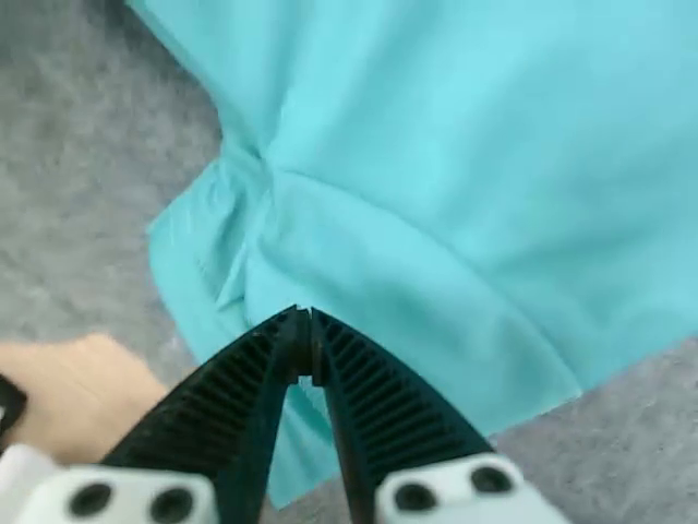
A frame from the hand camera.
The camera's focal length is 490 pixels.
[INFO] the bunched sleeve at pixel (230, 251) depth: 155 mm
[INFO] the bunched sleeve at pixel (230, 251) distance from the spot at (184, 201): 20 mm
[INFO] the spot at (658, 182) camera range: 165 mm
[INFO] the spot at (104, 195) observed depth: 146 mm
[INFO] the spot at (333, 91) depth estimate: 141 mm
